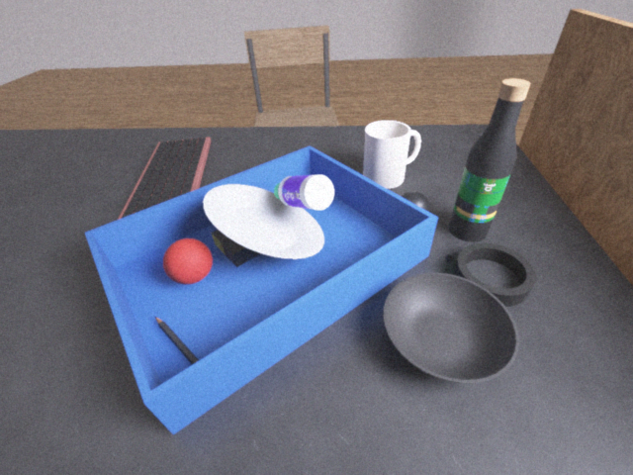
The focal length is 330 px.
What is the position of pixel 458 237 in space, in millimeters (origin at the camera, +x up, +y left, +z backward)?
(1, -228, -530)

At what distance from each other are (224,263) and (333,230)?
0.187 m

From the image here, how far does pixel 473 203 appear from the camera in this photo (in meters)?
0.482

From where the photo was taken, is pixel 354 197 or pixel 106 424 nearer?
pixel 106 424

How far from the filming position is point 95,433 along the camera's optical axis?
338 millimetres

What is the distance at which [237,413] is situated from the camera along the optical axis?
0.347 meters

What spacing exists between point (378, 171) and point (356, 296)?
0.295m

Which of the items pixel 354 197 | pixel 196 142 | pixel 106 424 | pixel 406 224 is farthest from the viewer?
pixel 196 142

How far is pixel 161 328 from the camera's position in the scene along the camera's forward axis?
420 mm

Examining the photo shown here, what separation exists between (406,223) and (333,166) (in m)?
0.176

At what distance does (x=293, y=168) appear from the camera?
2.086ft

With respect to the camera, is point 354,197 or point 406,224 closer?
point 406,224

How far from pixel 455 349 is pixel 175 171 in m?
0.631

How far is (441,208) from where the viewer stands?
0.595 metres

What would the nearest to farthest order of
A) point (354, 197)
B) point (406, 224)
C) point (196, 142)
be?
point (406, 224) < point (354, 197) < point (196, 142)

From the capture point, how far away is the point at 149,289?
479 mm

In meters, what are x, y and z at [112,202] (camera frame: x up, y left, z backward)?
(0.071, 0.411, -0.662)

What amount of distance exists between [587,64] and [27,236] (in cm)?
109.9

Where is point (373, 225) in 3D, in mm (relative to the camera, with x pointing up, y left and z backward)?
(21, -97, -564)

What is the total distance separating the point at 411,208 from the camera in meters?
0.480

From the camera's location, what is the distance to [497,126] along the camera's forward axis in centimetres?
41.9

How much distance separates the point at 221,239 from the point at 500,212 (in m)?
0.479
